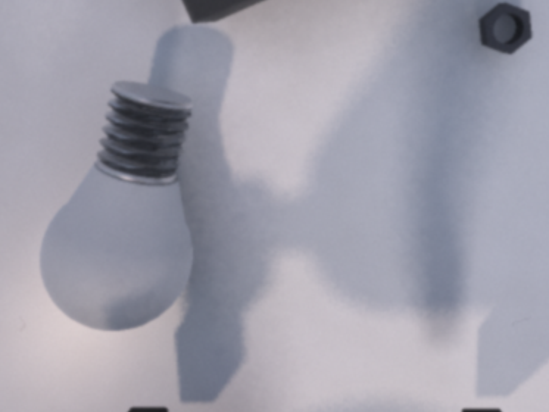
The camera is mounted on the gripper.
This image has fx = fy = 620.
nearer of the spot at (x=526, y=219) and the bulb at (x=124, y=218)	The bulb at (x=124, y=218).
Distance (the nut at (x=520, y=28), the bulb at (x=124, y=218))	9 cm.
estimated depth of the nut at (x=520, y=28)	13 cm.
distance from camera to the spot at (x=349, y=349)	16 cm.
camera depth of the spot at (x=187, y=27)	13 cm.
range to the spot at (x=274, y=342)	16 cm.
